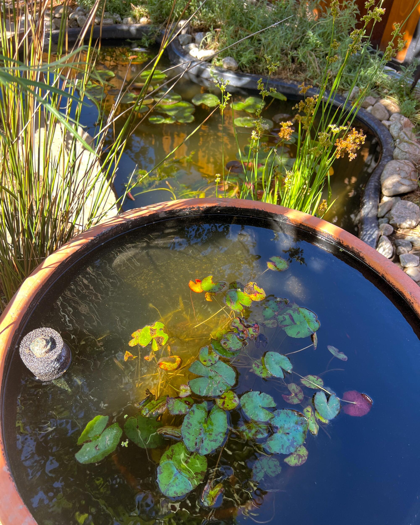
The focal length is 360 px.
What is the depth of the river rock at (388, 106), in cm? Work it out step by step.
Endpoints: (378, 101), (399, 112)
Physical span ≈ 18.5 cm
Apparent span = √((399 − 378)² + (112 − 101)²) = 24 px
Depth = focal length × physical span / apparent span = 360 × 18.5 / 24 = 277.5 cm
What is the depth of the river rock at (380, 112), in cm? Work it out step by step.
Endpoints: (373, 105), (387, 119)
Physical span ≈ 15.7 cm
Apparent span = √((387 − 373)² + (119 − 105)²) = 20 px
Depth = focal length × physical span / apparent span = 360 × 15.7 / 20 = 282.6 cm
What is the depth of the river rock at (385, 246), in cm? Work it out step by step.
Endpoints: (386, 236), (386, 257)
Physical span ≈ 11.7 cm
Apparent span = 257 − 236 = 21 px
Depth = focal length × physical span / apparent span = 360 × 11.7 / 21 = 200.6 cm
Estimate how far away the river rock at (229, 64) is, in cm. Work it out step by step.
Endpoints: (222, 64), (237, 64)
Physical span ≈ 14.5 cm
Apparent span = 237 − 222 = 15 px
Depth = focal length × physical span / apparent span = 360 × 14.5 / 15 = 348.0 cm
